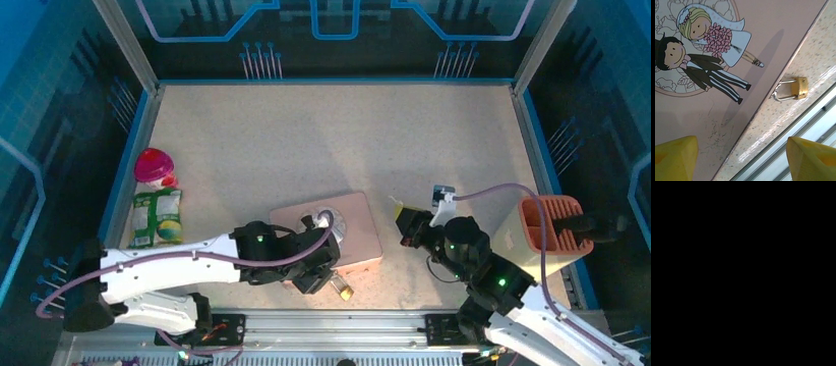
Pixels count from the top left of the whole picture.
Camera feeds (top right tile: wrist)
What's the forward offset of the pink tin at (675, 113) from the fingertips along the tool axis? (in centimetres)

4.7 centimetres

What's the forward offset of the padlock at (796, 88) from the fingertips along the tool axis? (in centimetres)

10.7 centimetres

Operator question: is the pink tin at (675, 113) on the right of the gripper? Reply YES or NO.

NO

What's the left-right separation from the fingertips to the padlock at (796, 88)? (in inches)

right 2.8 inches

